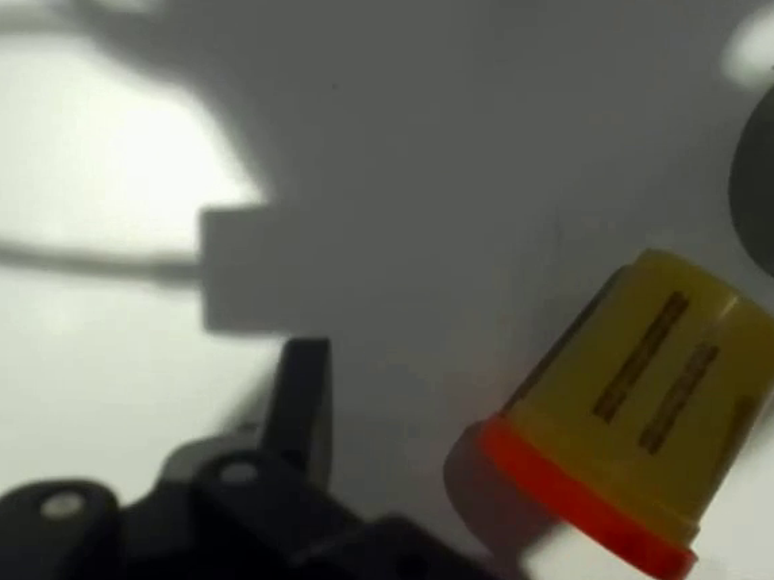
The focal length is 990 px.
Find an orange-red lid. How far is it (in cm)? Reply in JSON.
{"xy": [543, 480], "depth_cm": 18.2}
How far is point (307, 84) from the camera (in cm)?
21.5
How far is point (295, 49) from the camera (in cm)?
21.3
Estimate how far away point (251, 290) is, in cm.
22.4
